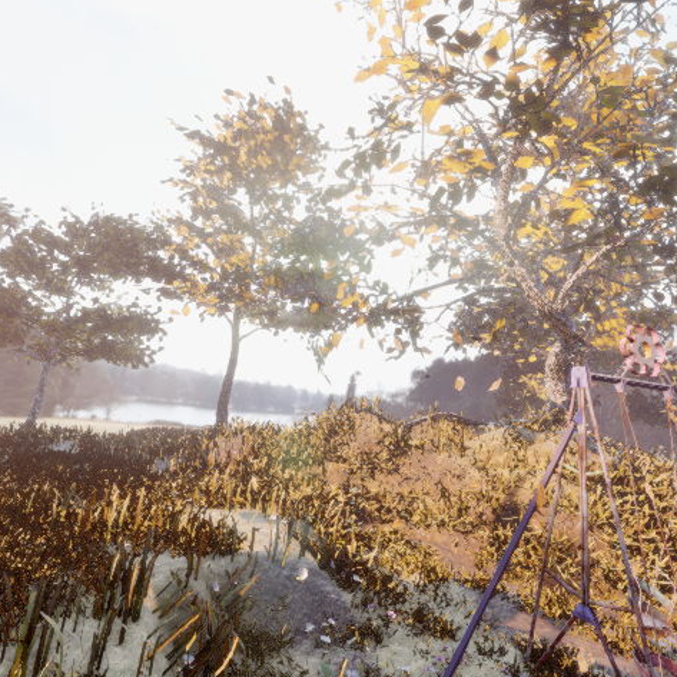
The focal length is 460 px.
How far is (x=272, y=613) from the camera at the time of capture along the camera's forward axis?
35.1 ft

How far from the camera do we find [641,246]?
26315mm

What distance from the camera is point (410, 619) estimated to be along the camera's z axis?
11609 mm

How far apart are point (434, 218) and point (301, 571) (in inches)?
677

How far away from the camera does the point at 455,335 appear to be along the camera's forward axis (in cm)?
1318

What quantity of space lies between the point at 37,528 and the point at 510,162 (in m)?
24.6

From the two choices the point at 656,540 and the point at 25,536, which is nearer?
the point at 25,536

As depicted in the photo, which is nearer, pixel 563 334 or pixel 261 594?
pixel 261 594

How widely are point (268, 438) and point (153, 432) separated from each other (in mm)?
19719

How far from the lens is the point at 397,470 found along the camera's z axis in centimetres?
2245

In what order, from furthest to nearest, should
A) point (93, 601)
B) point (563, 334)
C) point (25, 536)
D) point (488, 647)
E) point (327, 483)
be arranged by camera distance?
1. point (563, 334)
2. point (327, 483)
3. point (488, 647)
4. point (25, 536)
5. point (93, 601)

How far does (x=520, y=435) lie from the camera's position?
23.3 metres

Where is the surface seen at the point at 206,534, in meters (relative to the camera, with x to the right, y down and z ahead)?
(-3.48, 5.08, 12.20)

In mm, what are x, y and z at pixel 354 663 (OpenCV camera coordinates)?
(271, 6408, 9650)

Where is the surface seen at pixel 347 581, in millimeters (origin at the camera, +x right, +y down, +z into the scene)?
(177, 6387, 12688)

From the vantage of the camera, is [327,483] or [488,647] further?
[327,483]

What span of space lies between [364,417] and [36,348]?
32656 mm

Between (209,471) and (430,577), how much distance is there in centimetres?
1116

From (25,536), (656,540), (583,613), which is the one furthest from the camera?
(656,540)

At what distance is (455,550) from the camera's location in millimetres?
17970

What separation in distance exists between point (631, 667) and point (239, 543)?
9.63 meters

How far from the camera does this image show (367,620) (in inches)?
446

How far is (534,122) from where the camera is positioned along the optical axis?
1838cm
